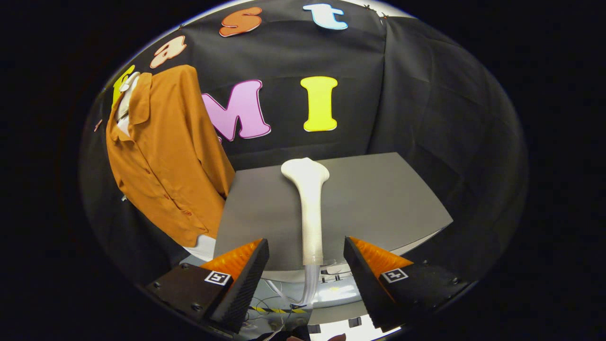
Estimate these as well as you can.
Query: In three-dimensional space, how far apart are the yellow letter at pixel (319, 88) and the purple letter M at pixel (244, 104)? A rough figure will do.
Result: 337mm
